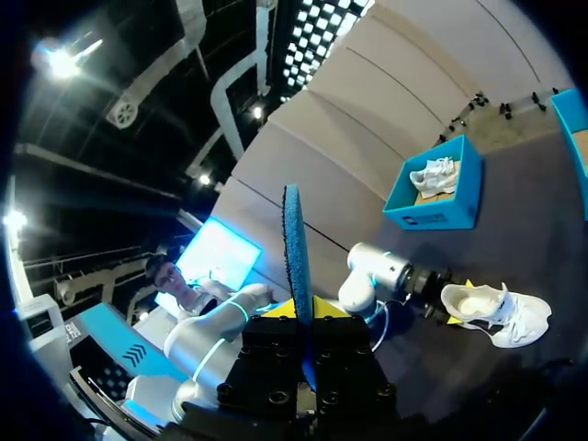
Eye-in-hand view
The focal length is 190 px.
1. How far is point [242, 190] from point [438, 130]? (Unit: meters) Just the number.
2.59
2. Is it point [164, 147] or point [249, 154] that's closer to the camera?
point [249, 154]
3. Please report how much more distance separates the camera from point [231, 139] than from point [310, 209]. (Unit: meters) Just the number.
3.22
